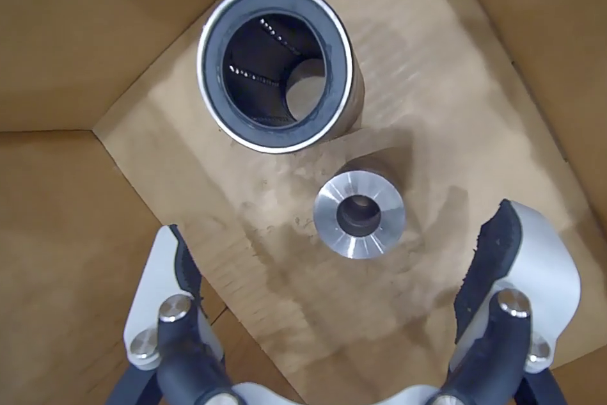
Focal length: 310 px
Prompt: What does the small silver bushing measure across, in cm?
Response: 3.8 cm

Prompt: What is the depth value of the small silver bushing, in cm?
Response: 13.0 cm

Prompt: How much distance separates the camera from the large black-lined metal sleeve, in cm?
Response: 13.8 cm

